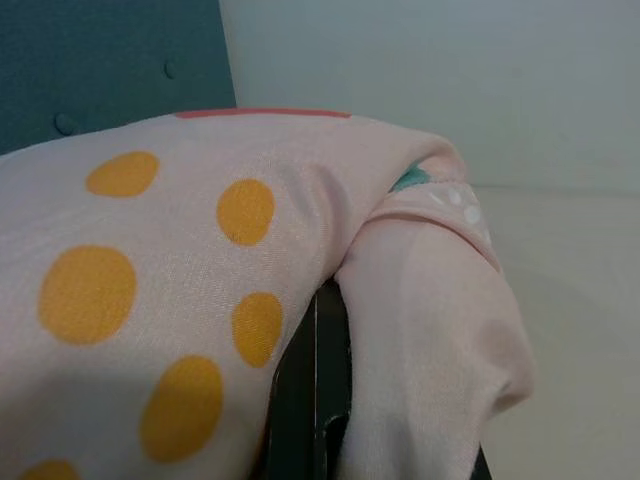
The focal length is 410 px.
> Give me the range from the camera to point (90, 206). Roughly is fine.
7cm
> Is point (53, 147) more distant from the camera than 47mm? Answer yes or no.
yes
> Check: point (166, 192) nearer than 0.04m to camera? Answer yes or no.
no
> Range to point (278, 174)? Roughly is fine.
8cm
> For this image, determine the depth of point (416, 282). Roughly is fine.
8cm
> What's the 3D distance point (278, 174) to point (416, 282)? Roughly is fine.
4cm
